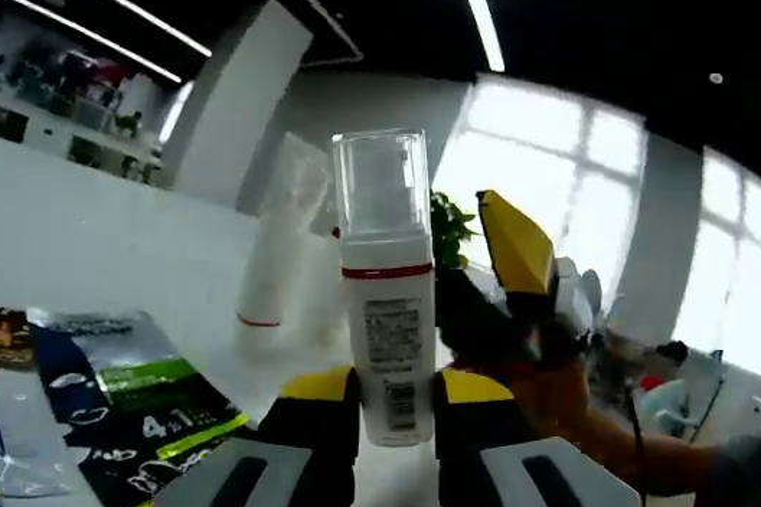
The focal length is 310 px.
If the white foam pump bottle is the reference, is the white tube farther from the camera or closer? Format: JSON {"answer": "farther"}
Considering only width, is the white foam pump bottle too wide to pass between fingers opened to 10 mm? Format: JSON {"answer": true}
